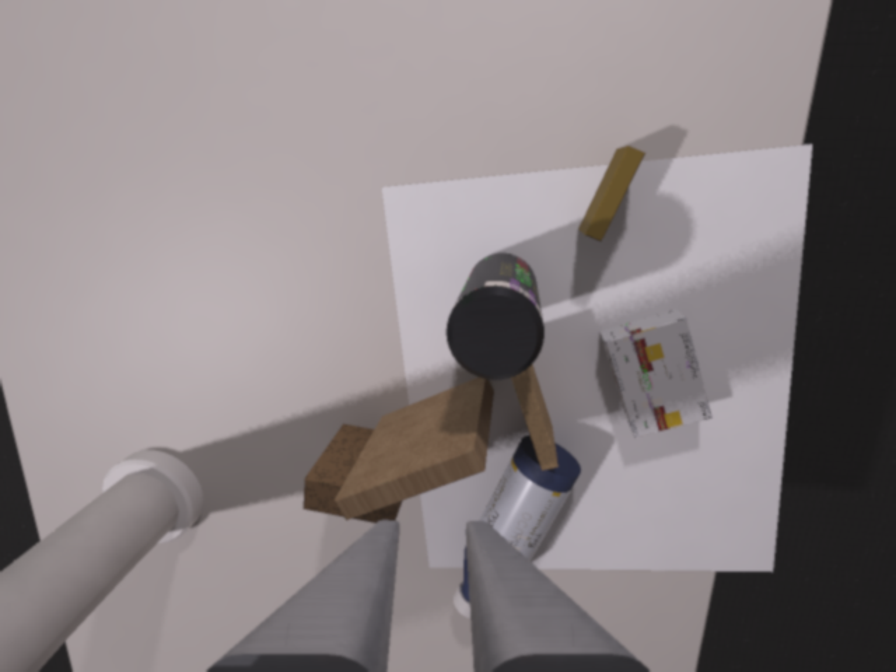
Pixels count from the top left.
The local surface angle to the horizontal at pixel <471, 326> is 0°.
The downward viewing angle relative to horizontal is 72°.
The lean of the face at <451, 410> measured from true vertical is 0°.
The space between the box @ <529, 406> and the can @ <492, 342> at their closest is 0.01 metres.
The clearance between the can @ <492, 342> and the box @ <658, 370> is 0.06 metres.
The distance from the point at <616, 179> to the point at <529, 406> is 0.16 metres.
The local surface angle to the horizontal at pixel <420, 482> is 0°.
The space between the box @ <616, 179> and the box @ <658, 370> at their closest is 0.07 metres.
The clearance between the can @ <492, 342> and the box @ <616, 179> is 0.04 metres.
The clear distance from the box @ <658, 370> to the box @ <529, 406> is 0.06 metres.
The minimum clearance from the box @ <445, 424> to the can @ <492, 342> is 0.05 metres.
